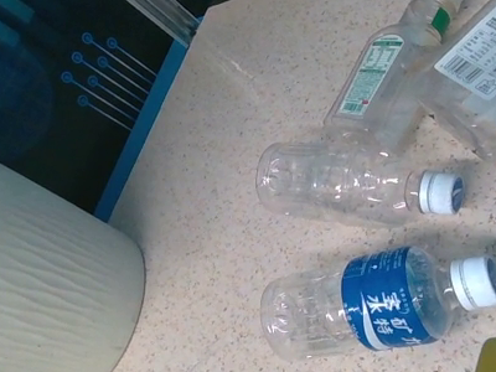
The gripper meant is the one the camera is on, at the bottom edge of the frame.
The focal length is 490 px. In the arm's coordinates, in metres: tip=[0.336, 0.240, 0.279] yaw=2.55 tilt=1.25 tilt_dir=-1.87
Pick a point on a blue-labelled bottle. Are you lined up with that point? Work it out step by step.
Blue-labelled bottle: at (393, 299)
Going straight down, the gripper lands: below the image
Gap right in the image ≈ -0.047 m
Gap up in the image ≈ 0.099 m
Image right, in the arm's axes = (cos(yaw), sin(yaw)) = (cos(2.55), sin(2.55)) = (-0.830, 0.558)
Image up, in the arm's axes = (-sin(yaw), cos(yaw)) = (-0.558, -0.830)
Move = gap right · image right + gap up · image up = -0.047 · (-0.830, 0.558) + 0.099 · (-0.558, -0.830) = (-0.016, -0.108) m
Target = tip + move = (0.336, 0.240) + (-0.016, -0.108) = (0.320, 0.132) m
Length of the move = √((-0.016)² + (-0.108)²) = 0.109 m
Lined up (within 0.02 m)? 0.109 ≥ 0.02, so no
